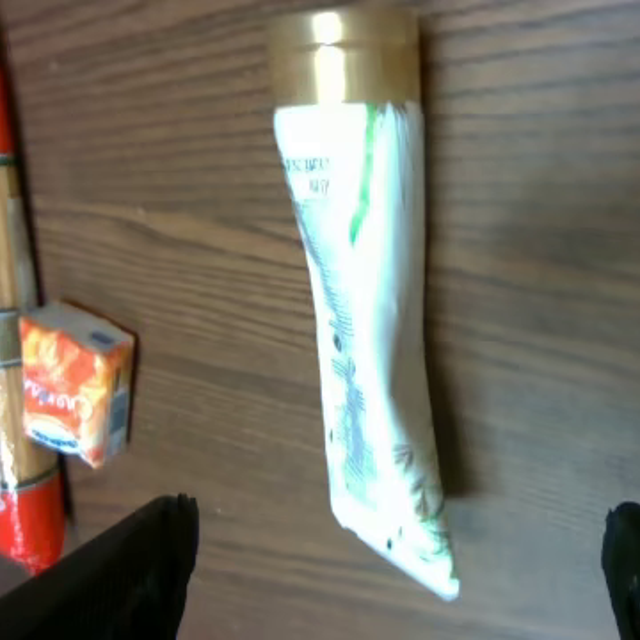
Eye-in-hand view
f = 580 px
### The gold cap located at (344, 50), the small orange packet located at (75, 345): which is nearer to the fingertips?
The gold cap

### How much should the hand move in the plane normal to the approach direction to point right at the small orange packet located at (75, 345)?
Left by 15.5 cm, then down by 5.4 cm

